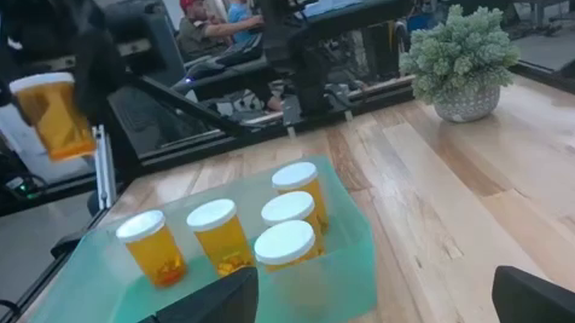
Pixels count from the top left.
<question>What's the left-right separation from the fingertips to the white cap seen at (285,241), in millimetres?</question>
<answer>Left: 49 millimetres.</answer>
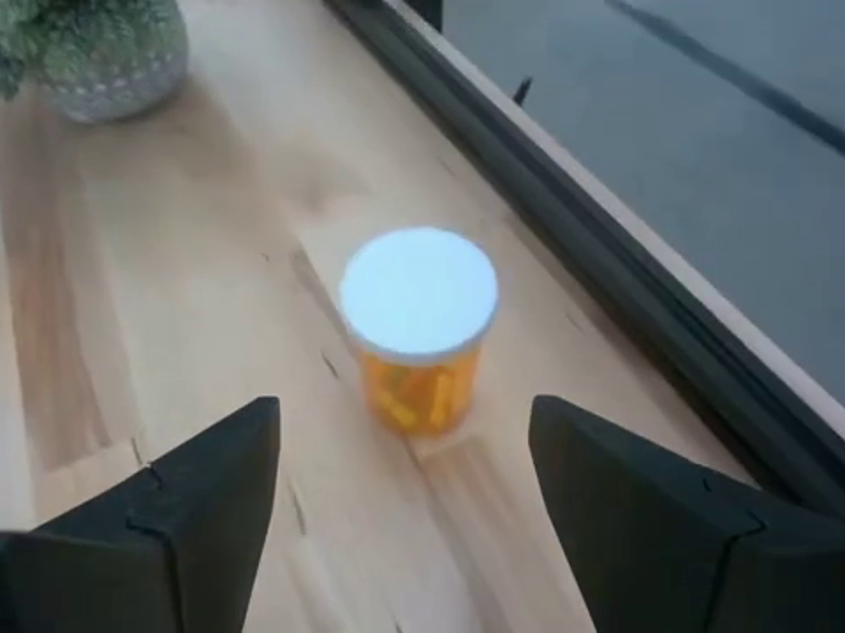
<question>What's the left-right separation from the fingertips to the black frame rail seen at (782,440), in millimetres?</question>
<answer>Right: 126 millimetres.</answer>
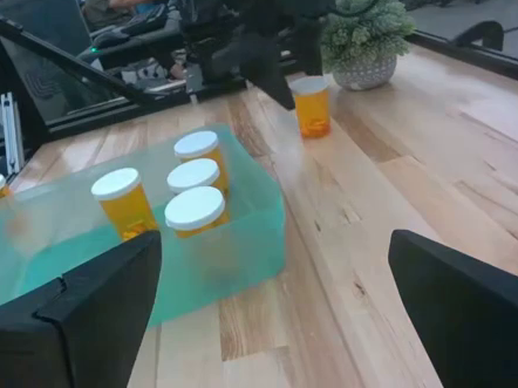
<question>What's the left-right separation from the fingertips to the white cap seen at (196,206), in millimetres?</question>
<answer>Left: 43 millimetres.</answer>
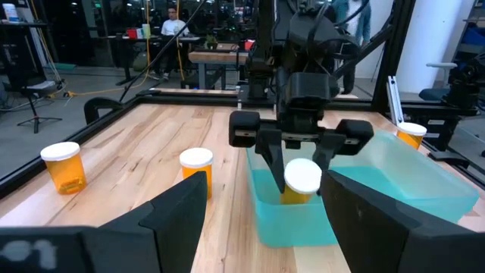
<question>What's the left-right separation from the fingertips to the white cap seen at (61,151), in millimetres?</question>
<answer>Left: 259 millimetres.</answer>
